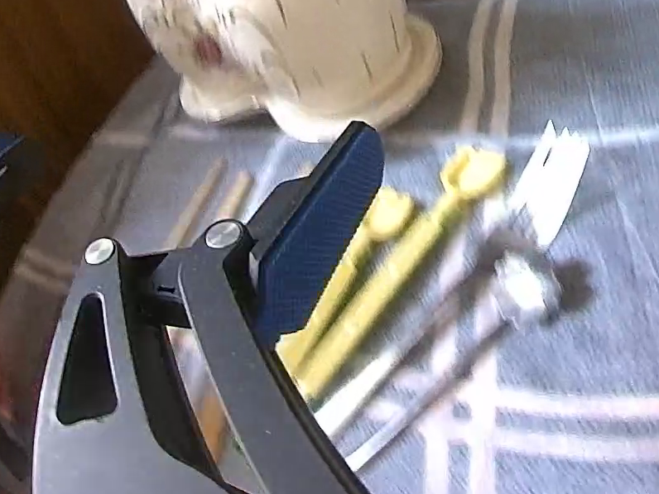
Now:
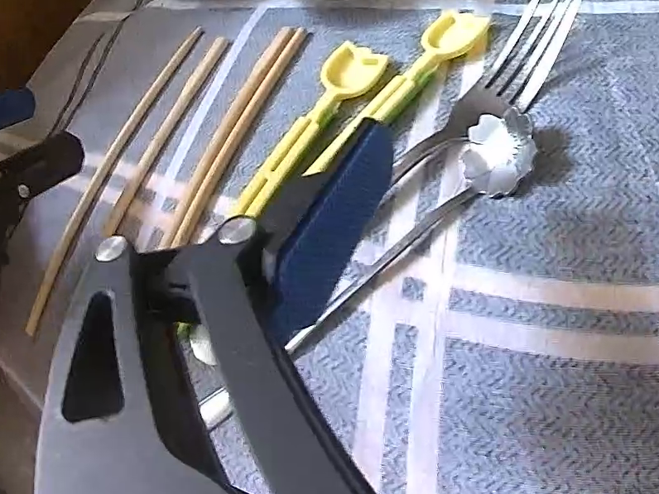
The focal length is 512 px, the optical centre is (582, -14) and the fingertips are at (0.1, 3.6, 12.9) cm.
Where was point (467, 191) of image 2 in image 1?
[500, 324]
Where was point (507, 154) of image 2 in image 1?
[534, 289]
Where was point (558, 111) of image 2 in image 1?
[576, 244]
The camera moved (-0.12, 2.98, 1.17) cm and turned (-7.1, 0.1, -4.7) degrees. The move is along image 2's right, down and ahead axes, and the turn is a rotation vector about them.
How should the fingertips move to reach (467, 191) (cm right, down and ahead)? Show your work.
Same point in image 1: (500, 324)
Lens distortion: too large to triangulate
Depth ≈ 14.4 cm
Right of the camera ≈ -3.5 cm
Down from the camera ≈ 6.2 cm
From the fingertips = (right, down, depth) - fingertips = (-3.5, 6.2, 14.4) - (0.1, 3.6, 12.9) = (-3.6, 2.6, 1.5) cm
Is that point where the fingertips would close? no
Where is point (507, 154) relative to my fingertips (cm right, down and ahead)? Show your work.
Same point in image 1: (534, 289)
Lens distortion: too large to triangulate
Depth ≈ 14.6 cm
Right of the camera ≈ -2.2 cm
Down from the camera ≈ 5.0 cm
From the fingertips = (right, down, depth) - fingertips = (-2.2, 5.0, 14.6) - (0.1, 3.6, 12.9) = (-2.3, 1.4, 1.7) cm
Is that point where the fingertips would close? maybe
